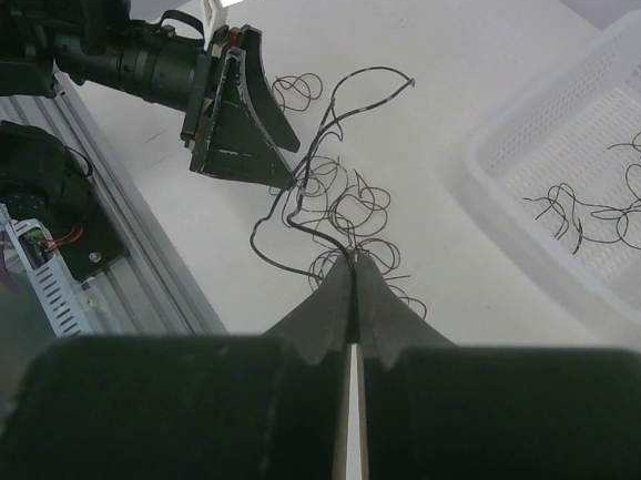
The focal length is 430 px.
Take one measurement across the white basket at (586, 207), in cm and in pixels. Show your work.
Real size ≈ 31.2 cm
Opposite edges: (586, 48), (586, 304)
Size in the image = 304 − 48 = 256 px
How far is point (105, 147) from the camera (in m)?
0.615
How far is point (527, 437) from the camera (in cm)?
2.9
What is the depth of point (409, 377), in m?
0.033
